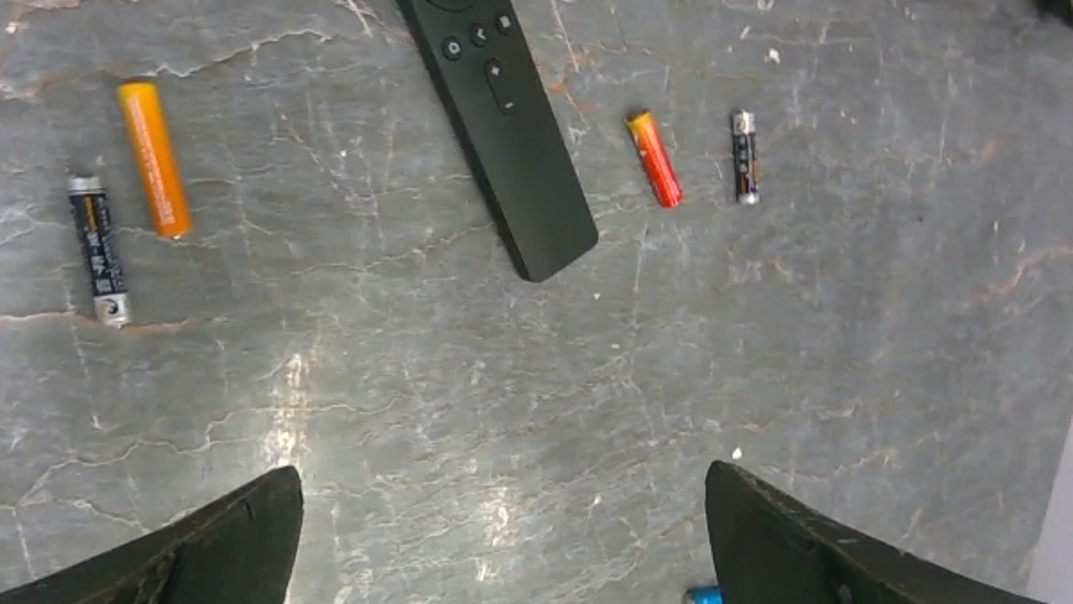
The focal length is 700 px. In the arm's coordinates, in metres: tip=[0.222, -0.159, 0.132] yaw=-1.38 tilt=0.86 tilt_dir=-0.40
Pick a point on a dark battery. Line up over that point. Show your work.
Dark battery: at (742, 158)
Spot straight below the gripper: (313, 398)
Error right in the picture ≈ 0.209 m
Error up in the picture ≈ 0.097 m
Picture right, in the arm's axes = (cos(yaw), sin(yaw)) = (cos(-1.38), sin(-1.38)) = (0.190, -0.982)
Picture up, in the arm's axes = (-sin(yaw), cos(yaw)) = (0.982, 0.190)
Move = error right × picture right + error up × picture up = 0.209 × (0.190, -0.982) + 0.097 × (0.982, 0.190) = (0.135, -0.187) m
New position = tip + move = (0.222, -0.159) + (0.135, -0.187) = (0.357, -0.346) m
Length of the move = √(0.135² + (-0.187)²) = 0.231 m
Lined up before moving (within 0.02 m)? 0.231 ≥ 0.02, so no
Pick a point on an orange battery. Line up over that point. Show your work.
Orange battery: at (154, 158)
Spot straight below the gripper: (313, 398)
Error right in the picture ≈ -0.047 m
Error up in the picture ≈ 0.077 m
Picture right, in the arm's axes = (cos(yaw), sin(yaw)) = (cos(-1.38), sin(-1.38)) = (0.190, -0.982)
Picture up, in the arm's axes = (-sin(yaw), cos(yaw)) = (0.982, 0.190)
Move = error right × picture right + error up × picture up = -0.047 × (0.190, -0.982) + 0.077 × (0.982, 0.190) = (0.067, 0.061) m
New position = tip + move = (0.222, -0.159) + (0.067, 0.061) = (0.289, -0.098) m
Length of the move = √(0.067² + 0.061²) = 0.091 m
Lined up before moving (within 0.02 m)? 0.091 ≥ 0.02, so no
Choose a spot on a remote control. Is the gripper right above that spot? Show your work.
Remote control: at (500, 108)
Spot straight below the gripper: (313, 398)
Error right in the picture ≈ 0.069 m
Error up in the picture ≈ 0.102 m
Picture right, in the arm's axes = (cos(yaw), sin(yaw)) = (cos(-1.38), sin(-1.38)) = (0.190, -0.982)
Picture up, in the arm's axes = (-sin(yaw), cos(yaw)) = (0.982, 0.190)
Move = error right × picture right + error up × picture up = 0.069 × (0.190, -0.982) + 0.102 × (0.982, 0.190) = (0.113, -0.048) m
New position = tip + move = (0.222, -0.159) + (0.113, -0.048) = (0.335, -0.207) m
Length of the move = √(0.113² + (-0.048)²) = 0.123 m
Lined up (within 0.02 m)? 0.123 ≥ 0.02, so no
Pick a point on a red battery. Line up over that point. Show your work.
Red battery: at (654, 158)
Spot straight below the gripper: (313, 398)
Error right in the picture ≈ 0.150 m
Error up in the picture ≈ 0.092 m
Picture right, in the arm's axes = (cos(yaw), sin(yaw)) = (cos(-1.38), sin(-1.38)) = (0.190, -0.982)
Picture up, in the arm's axes = (-sin(yaw), cos(yaw)) = (0.982, 0.190)
Move = error right × picture right + error up × picture up = 0.150 × (0.190, -0.982) + 0.092 × (0.982, 0.190) = (0.119, -0.130) m
New position = tip + move = (0.222, -0.159) + (0.119, -0.130) = (0.341, -0.289) m
Length of the move = √(0.119² + (-0.130)²) = 0.176 m
Lined up before moving (within 0.02 m)? 0.176 ≥ 0.02, so no
